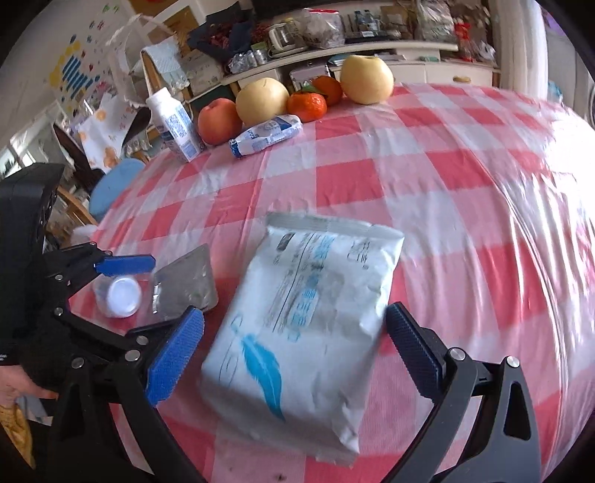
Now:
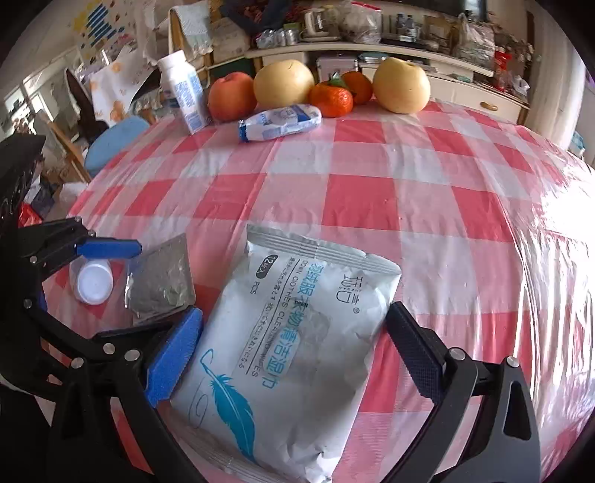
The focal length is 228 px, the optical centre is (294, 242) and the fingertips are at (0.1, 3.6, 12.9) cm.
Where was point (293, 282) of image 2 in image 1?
[309, 250]
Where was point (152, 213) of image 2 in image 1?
[167, 232]
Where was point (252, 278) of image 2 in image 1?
[273, 252]
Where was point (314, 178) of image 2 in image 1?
[304, 173]
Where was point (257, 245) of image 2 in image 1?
[276, 227]
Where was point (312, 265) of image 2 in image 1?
[325, 237]
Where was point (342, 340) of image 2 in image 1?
[355, 292]
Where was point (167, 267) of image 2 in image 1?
[192, 274]
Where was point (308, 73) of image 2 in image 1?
[281, 86]
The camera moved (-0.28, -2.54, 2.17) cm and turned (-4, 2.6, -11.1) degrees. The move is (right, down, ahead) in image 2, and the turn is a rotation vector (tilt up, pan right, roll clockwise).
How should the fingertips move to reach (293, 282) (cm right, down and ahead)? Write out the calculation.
In image 1: (309, 250)
Lens distortion: small
Corrected for the turn = (309, 250) rotated by (4, -2.6, 11.1) degrees = (298, 236)
Disparity in y = 236 − 282 = -46 px
Pixels from centre = 236 − 242 = -6 px
Depth = (focal length × move down − pixels from centre × move ahead) ÷ disparity = (228 × (-2.54) − (-6) × 2.17) ÷ (-46) = (-579.12 − (-13.02)) ÷ (-46) = -566.1 ÷ (-46) = 12.3 cm
Right of the camera = (x − centre x) × depth ÷ focal length = (293 − 294) × 12.3 ÷ 228 = -0.1 cm
Down from the camera = (y − centre y) × depth ÷ focal length = (282 − 242) × 12.3 ÷ 228 = 2.2 cm
Offset = (right, down, depth) − fingertips = (-0.1, 2.2, 12.3) − (0.1, 3.6, 12.9) = (-0.2, -1.4, -0.6) cm
Between the fingers? maybe
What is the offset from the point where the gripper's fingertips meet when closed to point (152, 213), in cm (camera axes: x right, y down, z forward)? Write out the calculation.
In image 1: (167, 232)
Lens distortion: noticeable, but triangulation still works here
Corrected for the turn = (167, 232) rotated by (4, -2.6, 11.1) degrees = (158, 189)
Disparity in y = 189 − 213 = -24 px
Pixels from centre = 189 − 242 = -53 px
Depth = (focal length × move down − pixels from centre × move ahead) ÷ disparity = (228 × (-2.54) − (-53) × 2.17) ÷ (-24) = (-579.12 − (-115.01)) ÷ (-24) = -464.11 ÷ (-24) = 19.3 cm
Right of the camera ≈ -14.1 cm
Down from the camera ≈ -2.9 cm
Offset = (right, down, depth) − fingertips = (-14.1, -2.9, 19.3) − (0.1, 3.6, 12.9) = (-14.2, -6.5, 6.4) cm
Between the fingers? no
